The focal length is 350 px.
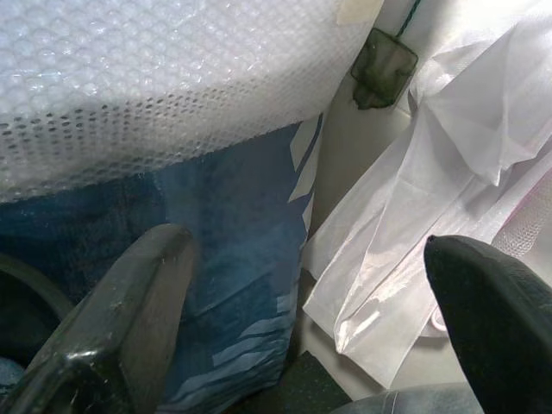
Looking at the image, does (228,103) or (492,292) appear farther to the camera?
(228,103)

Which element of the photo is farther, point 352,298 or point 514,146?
point 352,298

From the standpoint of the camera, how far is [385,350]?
0.51 m

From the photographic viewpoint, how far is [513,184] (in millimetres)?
361

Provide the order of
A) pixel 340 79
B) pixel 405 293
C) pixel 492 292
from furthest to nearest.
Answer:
pixel 405 293, pixel 340 79, pixel 492 292

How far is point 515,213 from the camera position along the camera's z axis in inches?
15.03

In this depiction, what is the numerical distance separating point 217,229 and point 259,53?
0.669 ft

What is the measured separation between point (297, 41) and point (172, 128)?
0.12 m

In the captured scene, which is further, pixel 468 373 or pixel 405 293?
pixel 405 293

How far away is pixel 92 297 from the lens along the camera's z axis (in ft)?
0.21

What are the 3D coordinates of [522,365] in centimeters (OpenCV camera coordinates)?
(4.6, 3.0, 6.5)

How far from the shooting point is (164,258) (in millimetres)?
77

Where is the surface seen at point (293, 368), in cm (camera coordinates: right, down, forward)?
(3.5, 37.0, 79.5)

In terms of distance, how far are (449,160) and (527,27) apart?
137 mm

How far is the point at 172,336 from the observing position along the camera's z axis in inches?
3.23

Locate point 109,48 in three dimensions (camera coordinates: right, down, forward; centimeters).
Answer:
(-9.7, -9.1, 19.9)

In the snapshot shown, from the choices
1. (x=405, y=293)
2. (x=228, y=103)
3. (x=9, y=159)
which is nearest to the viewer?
(x=9, y=159)

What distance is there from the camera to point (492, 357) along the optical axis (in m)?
0.07

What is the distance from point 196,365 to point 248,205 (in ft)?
0.92

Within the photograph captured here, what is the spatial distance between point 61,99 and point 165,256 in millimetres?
180

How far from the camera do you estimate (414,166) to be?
0.41 metres

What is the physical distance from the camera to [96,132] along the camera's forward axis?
0.774ft

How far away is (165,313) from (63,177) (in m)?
0.22
